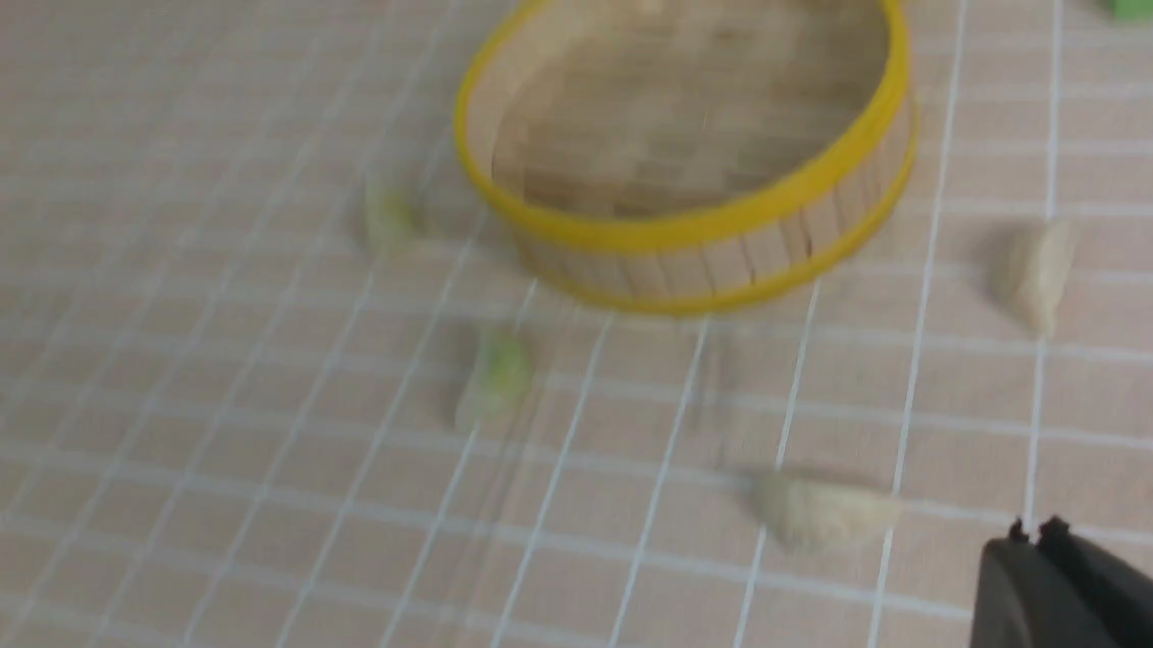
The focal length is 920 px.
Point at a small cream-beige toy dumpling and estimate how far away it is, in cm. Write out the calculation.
Position in the image: (1031, 273)
Endpoints: (995, 265), (1065, 282)
Span in pixels = sqrt((1065 - 995)^2 + (282 - 265)^2) = 72 px
Real span: about 3.0 cm
Distance from the camera = focal length * real span / span in pixels = 920 * 3.0 / 72 = 38.3 cm
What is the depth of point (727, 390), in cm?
41.1
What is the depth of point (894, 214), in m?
0.441
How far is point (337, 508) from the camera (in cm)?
43.1
